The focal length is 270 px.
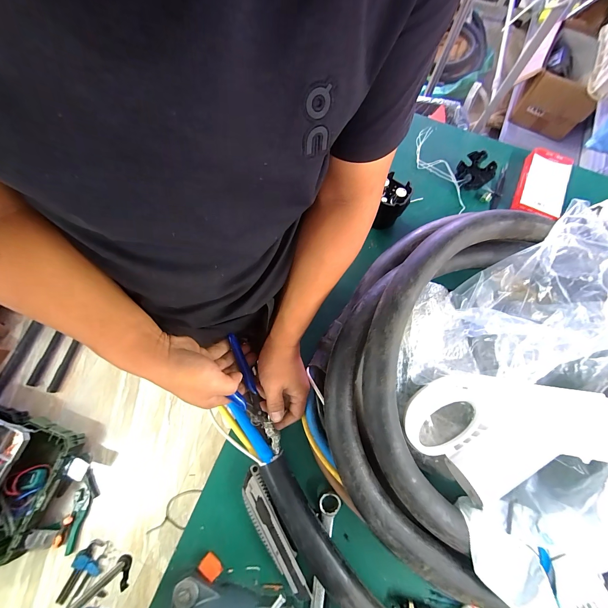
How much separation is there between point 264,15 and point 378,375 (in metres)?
0.31

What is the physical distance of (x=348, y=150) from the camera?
0.24 metres

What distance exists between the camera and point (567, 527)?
321 mm

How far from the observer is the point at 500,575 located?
305 mm

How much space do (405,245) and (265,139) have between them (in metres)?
0.32

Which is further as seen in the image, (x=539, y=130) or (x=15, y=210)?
(x=539, y=130)

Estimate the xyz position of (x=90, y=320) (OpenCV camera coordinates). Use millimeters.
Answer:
(-211, 16, 270)

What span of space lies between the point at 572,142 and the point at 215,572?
248.7 cm

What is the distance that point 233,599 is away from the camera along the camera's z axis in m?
0.34

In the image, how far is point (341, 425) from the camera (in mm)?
329

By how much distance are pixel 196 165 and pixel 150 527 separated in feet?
4.79

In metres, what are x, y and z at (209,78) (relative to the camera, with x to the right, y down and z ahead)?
(-0.048, -0.115, 0.140)

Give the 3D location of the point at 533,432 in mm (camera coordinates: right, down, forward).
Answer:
(298, 167, 355)

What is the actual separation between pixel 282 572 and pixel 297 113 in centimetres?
50.4

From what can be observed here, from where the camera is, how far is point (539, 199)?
52.9 cm

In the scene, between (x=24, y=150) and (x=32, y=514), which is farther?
(x=32, y=514)

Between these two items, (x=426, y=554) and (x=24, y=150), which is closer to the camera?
(x=24, y=150)

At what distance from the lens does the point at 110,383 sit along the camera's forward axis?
1259 millimetres

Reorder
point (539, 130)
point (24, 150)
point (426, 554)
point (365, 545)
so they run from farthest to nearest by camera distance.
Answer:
point (539, 130) → point (365, 545) → point (426, 554) → point (24, 150)

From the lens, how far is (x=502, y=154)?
0.59 m

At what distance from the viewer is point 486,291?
0.40m

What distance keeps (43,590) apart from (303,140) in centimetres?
180.5

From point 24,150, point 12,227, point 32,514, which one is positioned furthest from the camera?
point 32,514
